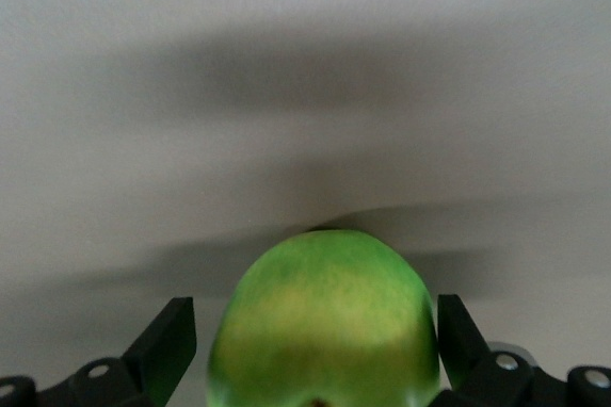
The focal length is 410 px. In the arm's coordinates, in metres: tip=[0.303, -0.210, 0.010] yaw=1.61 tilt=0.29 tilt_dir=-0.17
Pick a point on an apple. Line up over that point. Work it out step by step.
Apple: pixel (325, 316)
Where the gripper would land: (321, 274)
Offset right in the image: about 0.007 m
Offset up in the image: about 0.025 m (measured parallel to the ground, though from here the point appears below the landing spot)
Image right, in the arm's axes = (cos(yaw), sin(yaw)) = (cos(1.61), sin(1.61)) = (-0.039, 0.999)
Image up, in the arm's axes = (-sin(yaw), cos(yaw)) = (-0.999, -0.039)
Move = offset right * image right + offset up * image up = 0.007 * (-0.039, 0.999) + 0.025 * (-0.999, -0.039) = (-0.025, 0.006) m
Goal = tip + move = (0.303, -0.210) + (-0.025, 0.006) = (0.278, -0.204) m
Length of the move = sqrt((-0.025)^2 + 0.006^2) = 0.026 m
Lined up before moving (within 0.02 m)? 0.026 >= 0.02, so no
